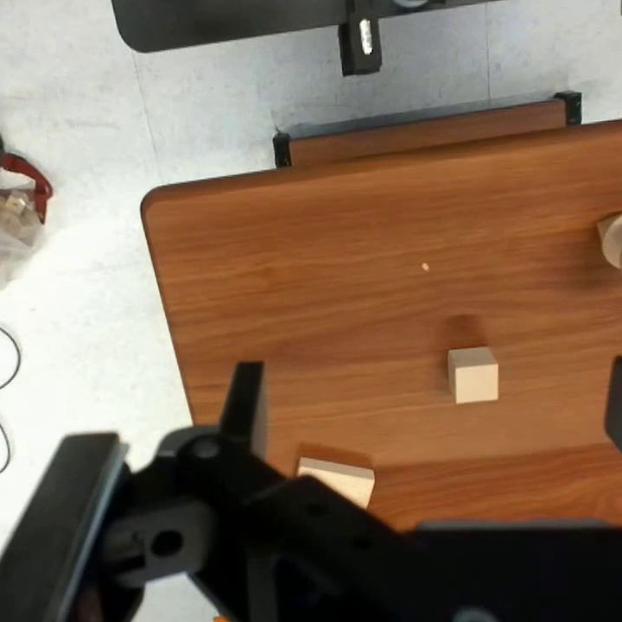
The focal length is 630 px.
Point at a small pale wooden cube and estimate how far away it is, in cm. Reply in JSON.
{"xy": [472, 365], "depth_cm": 45.9}
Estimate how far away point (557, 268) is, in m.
0.459
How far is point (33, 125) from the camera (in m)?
1.145
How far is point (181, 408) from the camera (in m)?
1.368
